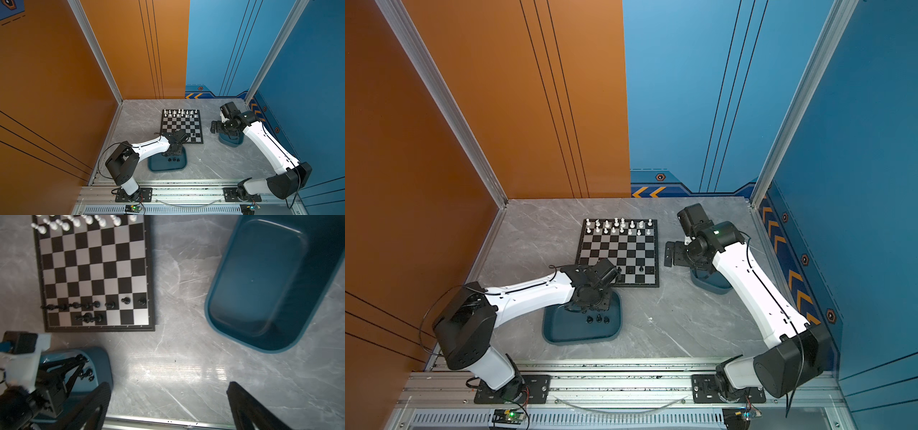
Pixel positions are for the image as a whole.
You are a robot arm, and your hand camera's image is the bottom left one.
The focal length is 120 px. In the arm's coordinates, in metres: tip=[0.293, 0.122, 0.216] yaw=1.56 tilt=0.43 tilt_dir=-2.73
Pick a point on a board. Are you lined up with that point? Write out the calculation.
Board: at (97, 270)
Spot straight below the gripper: (183, 334)
Gap right in the image ≈ -0.208 m
Gap up in the image ≈ 0.146 m
Image right, in the arm's axes = (cos(yaw), sin(yaw)) = (cos(1.56), sin(1.56)) = (0.011, 1.000)
Image up, in the arm's axes = (-sin(yaw), cos(yaw)) = (-1.000, 0.011)
Move = gap right × image right + gap up × image up = -0.208 × (0.011, 1.000) + 0.146 × (-1.000, 0.011) = (-0.148, -0.206) m
New position = tip + move = (0.293, 0.122) + (-0.148, -0.206) = (0.145, -0.084) m
Distance to move = √((-0.148)² + (-0.206)²) = 0.254 m
Lined up (within 0.02 m)? 0.254 ≥ 0.02, so no
